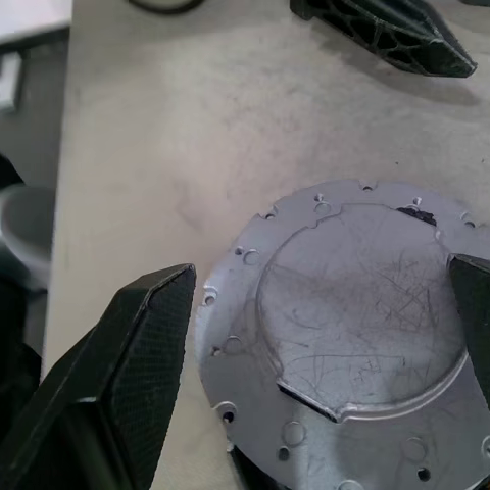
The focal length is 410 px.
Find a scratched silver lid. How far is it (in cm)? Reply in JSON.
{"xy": [338, 378], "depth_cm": 9.0}
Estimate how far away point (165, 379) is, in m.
0.079
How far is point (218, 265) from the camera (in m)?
0.109
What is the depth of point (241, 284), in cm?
10.4
